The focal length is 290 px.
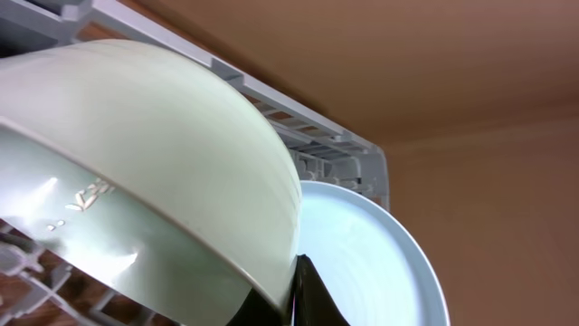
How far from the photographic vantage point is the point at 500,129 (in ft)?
1.802

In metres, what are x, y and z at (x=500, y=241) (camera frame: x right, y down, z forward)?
(0.380, 0.140, 0.515)

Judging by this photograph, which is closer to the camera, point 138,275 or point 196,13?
point 138,275

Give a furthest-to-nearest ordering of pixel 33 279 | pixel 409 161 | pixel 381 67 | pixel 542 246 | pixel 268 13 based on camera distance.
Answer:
pixel 409 161, pixel 542 246, pixel 381 67, pixel 268 13, pixel 33 279

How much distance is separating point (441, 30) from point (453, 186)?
1.230 feet

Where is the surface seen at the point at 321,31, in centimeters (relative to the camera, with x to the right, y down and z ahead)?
(3.5, -12.9, 28.8)

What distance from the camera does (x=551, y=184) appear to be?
0.497 meters

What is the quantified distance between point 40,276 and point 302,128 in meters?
0.236

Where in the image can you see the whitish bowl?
[163,163]

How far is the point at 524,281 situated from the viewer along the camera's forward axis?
485 millimetres

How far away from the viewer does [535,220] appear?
1.630ft

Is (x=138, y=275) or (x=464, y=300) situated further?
(x=464, y=300)

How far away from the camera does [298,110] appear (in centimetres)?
26.9

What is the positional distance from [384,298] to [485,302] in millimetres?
436

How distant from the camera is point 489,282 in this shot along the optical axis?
20.04 inches

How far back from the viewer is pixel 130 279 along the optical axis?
13.8 centimetres

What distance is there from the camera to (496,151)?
0.551 meters

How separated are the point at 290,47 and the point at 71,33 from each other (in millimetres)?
211
